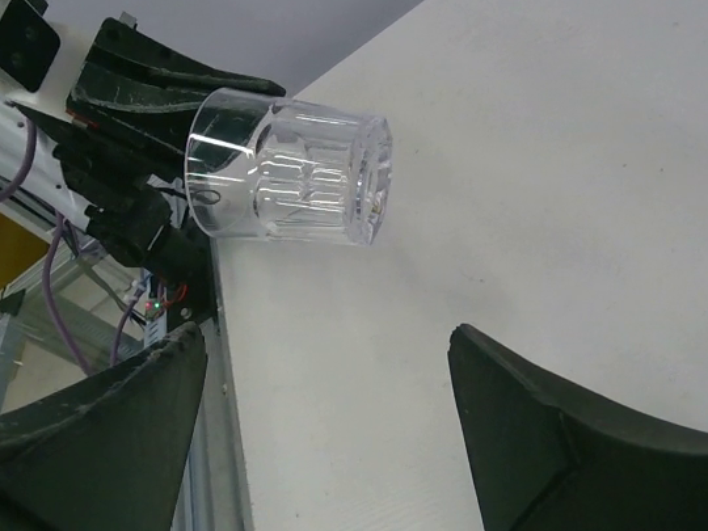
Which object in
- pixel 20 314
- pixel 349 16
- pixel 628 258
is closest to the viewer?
pixel 628 258

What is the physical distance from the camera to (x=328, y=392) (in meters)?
0.435

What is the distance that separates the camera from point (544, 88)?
0.511m

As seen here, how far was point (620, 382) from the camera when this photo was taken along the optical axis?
32.6 cm

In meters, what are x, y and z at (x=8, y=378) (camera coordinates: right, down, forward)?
(-0.560, 0.183, 0.794)

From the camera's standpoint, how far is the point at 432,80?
2.025 ft

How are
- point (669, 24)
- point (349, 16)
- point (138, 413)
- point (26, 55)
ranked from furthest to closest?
point (349, 16)
point (669, 24)
point (26, 55)
point (138, 413)

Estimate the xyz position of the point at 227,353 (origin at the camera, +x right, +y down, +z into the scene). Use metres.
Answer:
(-0.133, 0.092, 0.529)

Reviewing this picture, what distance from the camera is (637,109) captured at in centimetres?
44.0

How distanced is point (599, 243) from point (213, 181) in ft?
0.952

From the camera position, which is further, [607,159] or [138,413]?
[607,159]

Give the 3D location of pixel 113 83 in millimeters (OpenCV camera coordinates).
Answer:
(-141, -106, 292)

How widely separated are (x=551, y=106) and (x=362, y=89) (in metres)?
0.276

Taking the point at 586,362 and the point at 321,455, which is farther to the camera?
the point at 321,455

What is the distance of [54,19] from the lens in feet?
2.263

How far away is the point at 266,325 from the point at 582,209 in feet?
1.021

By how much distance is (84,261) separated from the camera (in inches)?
34.13

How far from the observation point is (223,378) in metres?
0.512

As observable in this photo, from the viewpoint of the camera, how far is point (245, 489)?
422 mm

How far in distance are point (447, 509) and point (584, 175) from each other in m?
0.285

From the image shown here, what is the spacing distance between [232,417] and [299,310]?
0.397ft

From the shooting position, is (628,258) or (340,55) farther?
(340,55)

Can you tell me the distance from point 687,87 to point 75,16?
2.441 feet
